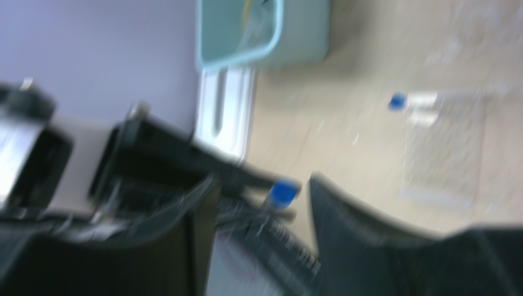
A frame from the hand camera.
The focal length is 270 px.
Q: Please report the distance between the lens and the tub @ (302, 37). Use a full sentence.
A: The image puts the tub @ (302, 37) at a depth of 38.5 centimeters.
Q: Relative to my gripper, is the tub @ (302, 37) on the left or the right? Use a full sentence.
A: With respect to the fingers, the tub @ (302, 37) is located on the right.
